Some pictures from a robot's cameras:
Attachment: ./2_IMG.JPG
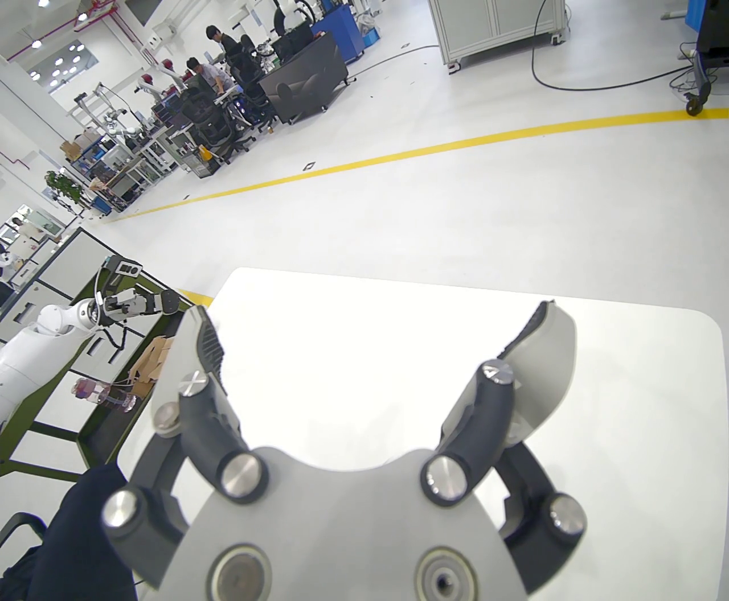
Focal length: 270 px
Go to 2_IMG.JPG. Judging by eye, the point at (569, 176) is 1.231 m from the camera.
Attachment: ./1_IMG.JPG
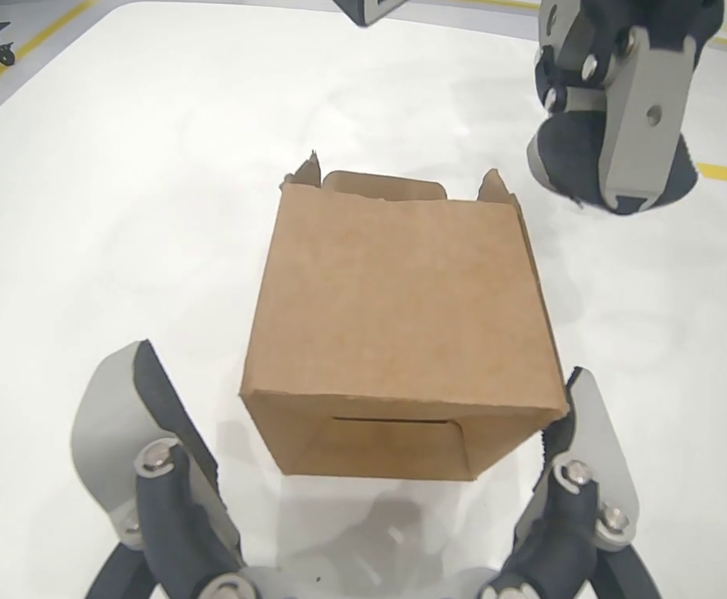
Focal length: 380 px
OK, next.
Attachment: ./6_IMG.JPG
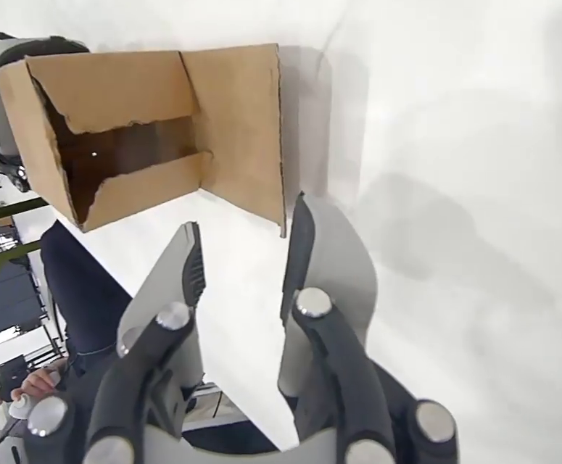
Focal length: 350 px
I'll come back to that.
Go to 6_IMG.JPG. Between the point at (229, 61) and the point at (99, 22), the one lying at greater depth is the point at (99, 22).
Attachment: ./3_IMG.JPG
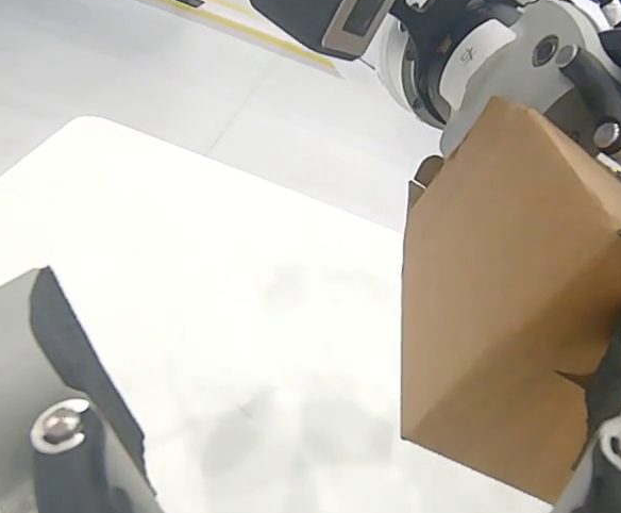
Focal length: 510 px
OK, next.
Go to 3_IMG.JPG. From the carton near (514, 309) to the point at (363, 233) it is 0.545 m.
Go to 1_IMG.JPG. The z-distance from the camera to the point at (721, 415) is 0.175 m.
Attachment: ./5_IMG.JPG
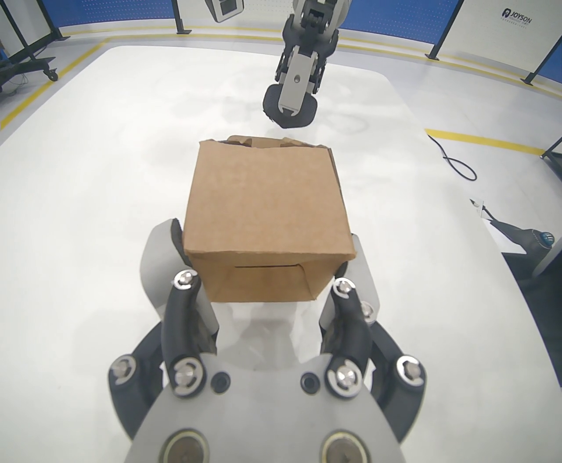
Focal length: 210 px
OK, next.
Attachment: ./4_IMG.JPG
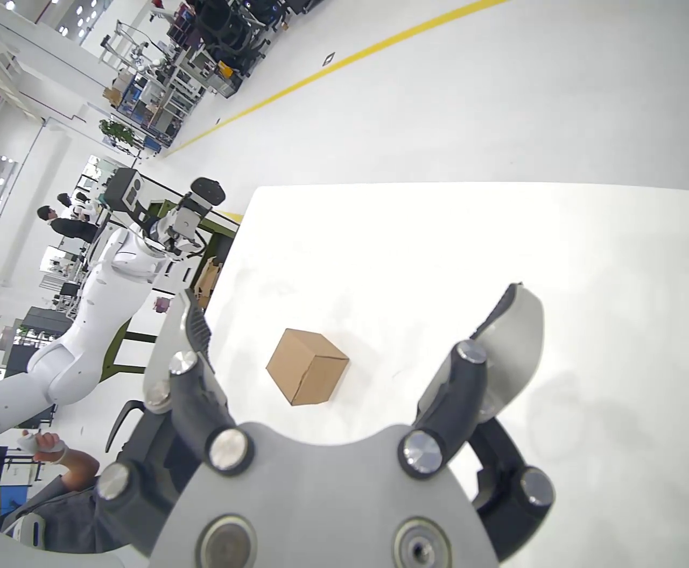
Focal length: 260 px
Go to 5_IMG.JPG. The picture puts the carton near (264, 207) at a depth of 0.104 m.
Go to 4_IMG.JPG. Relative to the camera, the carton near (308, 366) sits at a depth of 0.364 m.
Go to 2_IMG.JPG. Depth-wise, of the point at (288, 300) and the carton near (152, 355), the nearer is the point at (288, 300).
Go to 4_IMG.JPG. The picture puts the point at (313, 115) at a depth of 2.013 m.
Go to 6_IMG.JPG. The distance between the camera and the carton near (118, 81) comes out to 0.155 m.
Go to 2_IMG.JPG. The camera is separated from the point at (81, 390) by 0.818 m.
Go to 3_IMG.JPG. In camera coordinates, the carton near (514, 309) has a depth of 0.114 m.
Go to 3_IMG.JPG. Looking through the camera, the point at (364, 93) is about 2.772 m away.
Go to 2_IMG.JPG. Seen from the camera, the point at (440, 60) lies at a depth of 2.839 m.
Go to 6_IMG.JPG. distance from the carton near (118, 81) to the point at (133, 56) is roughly 0.014 m
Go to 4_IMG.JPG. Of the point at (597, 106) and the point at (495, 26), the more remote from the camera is the point at (495, 26).
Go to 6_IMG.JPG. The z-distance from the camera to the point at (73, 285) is 0.692 m.
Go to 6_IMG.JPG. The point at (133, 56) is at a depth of 0.158 m.
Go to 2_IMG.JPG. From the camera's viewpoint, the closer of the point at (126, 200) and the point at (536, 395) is the point at (536, 395).
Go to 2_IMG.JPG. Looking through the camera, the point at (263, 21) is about 3.112 m away.
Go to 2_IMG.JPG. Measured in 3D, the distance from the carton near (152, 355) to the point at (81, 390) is 0.235 m.
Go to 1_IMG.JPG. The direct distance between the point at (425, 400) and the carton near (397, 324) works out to 0.021 m.
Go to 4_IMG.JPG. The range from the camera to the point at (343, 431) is 0.386 m.
